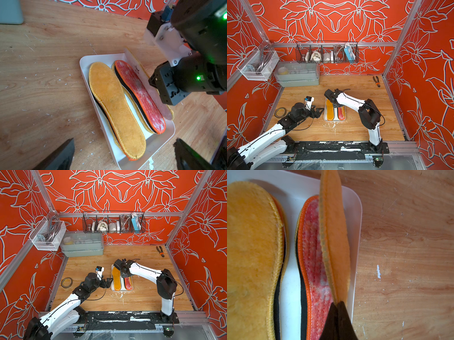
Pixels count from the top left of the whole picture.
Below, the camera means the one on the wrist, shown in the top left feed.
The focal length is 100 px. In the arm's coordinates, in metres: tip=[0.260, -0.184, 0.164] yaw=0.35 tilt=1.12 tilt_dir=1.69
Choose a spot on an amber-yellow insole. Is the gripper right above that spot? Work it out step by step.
Amber-yellow insole: pixel (114, 105)
Where the gripper would land: (93, 152)
Gap right in the image ≈ 0.028 m
Gap up in the image ≈ 0.087 m
Image right, in the arm's axes = (cos(yaw), sin(yaw)) = (cos(0.35), sin(0.35)) = (0.939, 0.343)
Image up, in the arm's axes = (-sin(yaw), cos(yaw)) = (-0.343, 0.939)
Move = gap right * image right + gap up * image up = 0.028 * (0.939, 0.343) + 0.087 * (-0.343, 0.939) = (-0.004, 0.091) m
Target = tip + move = (0.260, -0.184) + (-0.004, 0.091) = (0.256, -0.093) m
Length of the move = sqrt((-0.004)^2 + 0.091^2) = 0.091 m
Lined up (within 0.02 m)? 0.091 >= 0.02, so no
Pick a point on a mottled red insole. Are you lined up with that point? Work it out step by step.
Mottled red insole: pixel (139, 94)
Where the gripper would land: (93, 152)
Gap right in the image ≈ 0.106 m
Gap up in the image ≈ 0.136 m
Image right, in the arm's axes = (cos(yaw), sin(yaw)) = (cos(0.35), sin(0.35)) = (0.939, 0.343)
Image up, in the arm's axes = (-sin(yaw), cos(yaw)) = (-0.343, 0.939)
Move = gap right * image right + gap up * image up = 0.106 * (0.939, 0.343) + 0.136 * (-0.343, 0.939) = (0.053, 0.164) m
Target = tip + move = (0.260, -0.184) + (0.053, 0.164) = (0.313, -0.020) m
Length of the move = sqrt(0.053^2 + 0.164^2) = 0.172 m
Lined up (within 0.02 m)? 0.172 >= 0.02, so no
